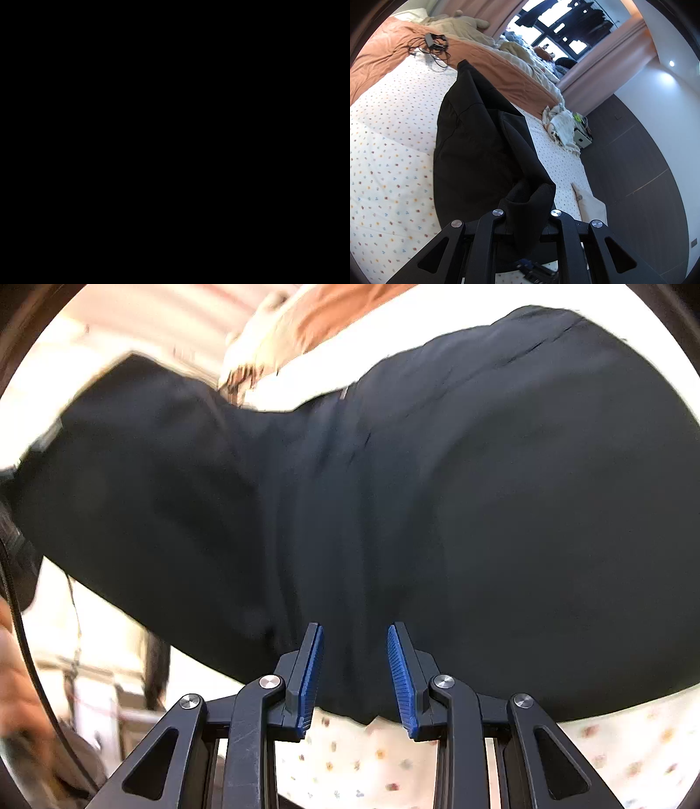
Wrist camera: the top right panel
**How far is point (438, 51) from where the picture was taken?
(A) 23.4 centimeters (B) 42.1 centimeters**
B

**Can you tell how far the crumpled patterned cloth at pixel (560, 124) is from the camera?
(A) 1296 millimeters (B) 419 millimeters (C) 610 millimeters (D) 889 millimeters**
D

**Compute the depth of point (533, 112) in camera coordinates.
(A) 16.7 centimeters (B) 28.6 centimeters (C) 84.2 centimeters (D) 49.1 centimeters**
C

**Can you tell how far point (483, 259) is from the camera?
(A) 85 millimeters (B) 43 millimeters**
B

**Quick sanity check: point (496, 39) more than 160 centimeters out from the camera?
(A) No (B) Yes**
A

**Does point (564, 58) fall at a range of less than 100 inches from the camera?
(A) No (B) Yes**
B

